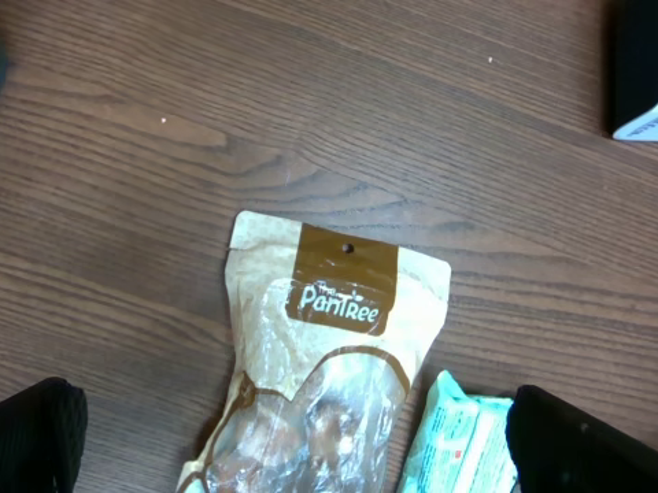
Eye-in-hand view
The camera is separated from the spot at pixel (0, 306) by 26.9 cm.
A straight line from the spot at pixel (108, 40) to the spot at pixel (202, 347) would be 21.7 cm long.
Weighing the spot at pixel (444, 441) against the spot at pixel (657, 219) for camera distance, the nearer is the spot at pixel (444, 441).
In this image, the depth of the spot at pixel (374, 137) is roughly 31.9 cm.
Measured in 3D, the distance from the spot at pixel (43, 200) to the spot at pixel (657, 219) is 44.4 cm.
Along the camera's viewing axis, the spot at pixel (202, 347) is 29.2 cm out.
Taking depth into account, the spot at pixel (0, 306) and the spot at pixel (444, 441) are 30.1 cm apart.
